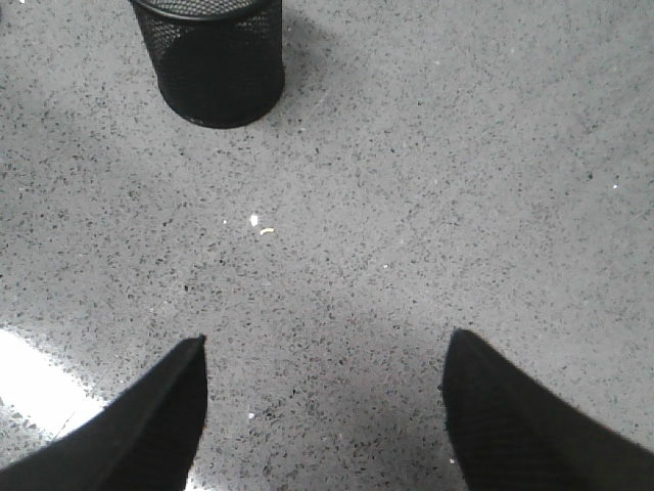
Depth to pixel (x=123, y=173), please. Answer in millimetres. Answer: 304 millimetres
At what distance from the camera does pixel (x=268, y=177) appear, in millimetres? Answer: 314 millimetres
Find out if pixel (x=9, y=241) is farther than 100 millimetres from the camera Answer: yes
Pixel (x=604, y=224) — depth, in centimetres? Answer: 32.5 centimetres
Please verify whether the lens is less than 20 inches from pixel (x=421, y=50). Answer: yes
